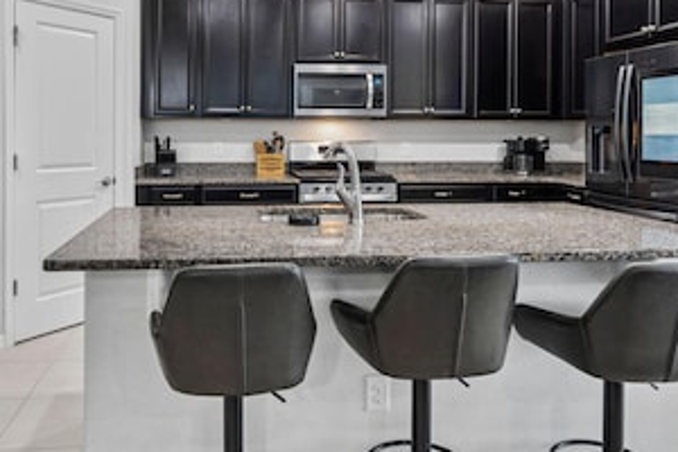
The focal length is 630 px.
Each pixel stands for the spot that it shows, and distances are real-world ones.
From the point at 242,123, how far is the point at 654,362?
3.83 metres

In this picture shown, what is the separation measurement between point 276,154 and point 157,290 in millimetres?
3058

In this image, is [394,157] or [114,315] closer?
[114,315]

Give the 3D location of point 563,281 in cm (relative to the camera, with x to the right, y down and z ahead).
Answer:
(77, 18, 235)

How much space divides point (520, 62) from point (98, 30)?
3386 millimetres

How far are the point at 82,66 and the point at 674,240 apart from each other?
3347 mm

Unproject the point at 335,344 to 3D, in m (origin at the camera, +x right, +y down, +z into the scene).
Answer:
(-0.03, 0.39, 2.21)

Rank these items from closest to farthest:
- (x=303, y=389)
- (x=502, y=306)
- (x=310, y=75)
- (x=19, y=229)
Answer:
(x=502, y=306)
(x=303, y=389)
(x=19, y=229)
(x=310, y=75)

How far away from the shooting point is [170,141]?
501 centimetres

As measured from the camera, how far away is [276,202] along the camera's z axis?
15.2ft

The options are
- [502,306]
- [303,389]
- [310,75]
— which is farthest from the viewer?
[310,75]

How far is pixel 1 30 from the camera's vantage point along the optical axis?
327 centimetres

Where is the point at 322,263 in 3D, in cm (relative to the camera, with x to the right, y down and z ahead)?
(-6, 10, 181)

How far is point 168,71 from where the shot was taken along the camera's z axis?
4.64 m

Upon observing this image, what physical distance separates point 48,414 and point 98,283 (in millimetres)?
1181

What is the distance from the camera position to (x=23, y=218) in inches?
140

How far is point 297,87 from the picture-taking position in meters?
4.81

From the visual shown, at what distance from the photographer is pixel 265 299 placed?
1.61 metres

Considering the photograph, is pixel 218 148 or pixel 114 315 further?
pixel 218 148

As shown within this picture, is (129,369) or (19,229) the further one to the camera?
(19,229)

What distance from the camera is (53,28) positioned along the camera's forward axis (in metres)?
3.58

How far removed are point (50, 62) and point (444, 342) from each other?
3042mm

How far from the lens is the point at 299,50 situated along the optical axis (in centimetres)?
483
